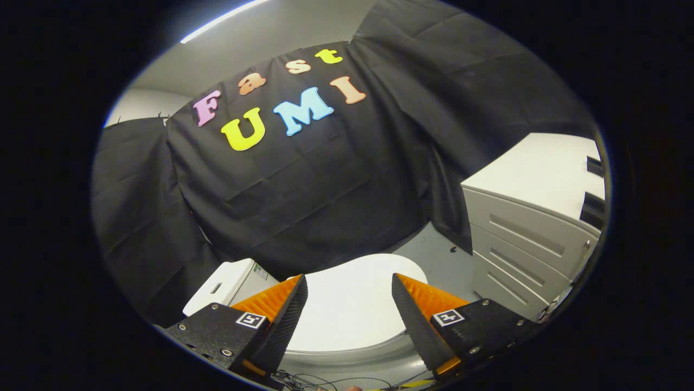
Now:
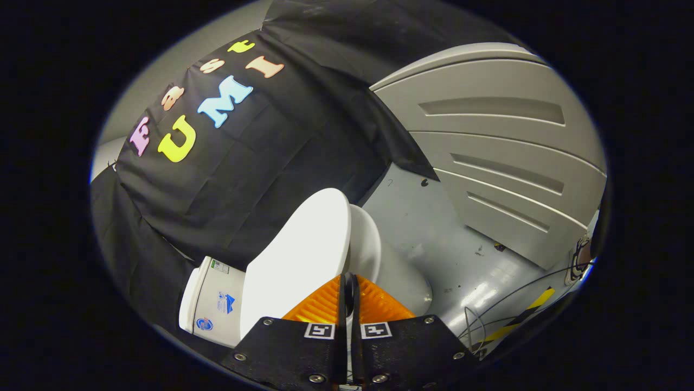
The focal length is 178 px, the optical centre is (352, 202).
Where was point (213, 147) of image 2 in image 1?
[278, 152]
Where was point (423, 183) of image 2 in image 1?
[451, 250]
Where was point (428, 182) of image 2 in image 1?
[456, 250]
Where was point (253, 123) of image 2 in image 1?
[324, 146]
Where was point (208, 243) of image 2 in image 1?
[237, 236]
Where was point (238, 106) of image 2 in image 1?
[314, 122]
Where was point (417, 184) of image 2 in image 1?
[446, 249]
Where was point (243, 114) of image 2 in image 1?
[316, 132]
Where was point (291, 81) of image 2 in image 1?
[368, 116]
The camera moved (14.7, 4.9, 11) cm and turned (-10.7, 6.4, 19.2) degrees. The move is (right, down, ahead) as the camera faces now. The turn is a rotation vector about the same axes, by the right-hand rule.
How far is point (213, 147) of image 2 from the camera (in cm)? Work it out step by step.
Match in image 1: (278, 152)
Lens distortion: too large to triangulate
Estimated depth: about 80.6 cm
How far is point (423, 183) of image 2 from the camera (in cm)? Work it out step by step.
Match in image 1: (451, 250)
Lens distortion: too large to triangulate
Estimated depth: about 85.8 cm
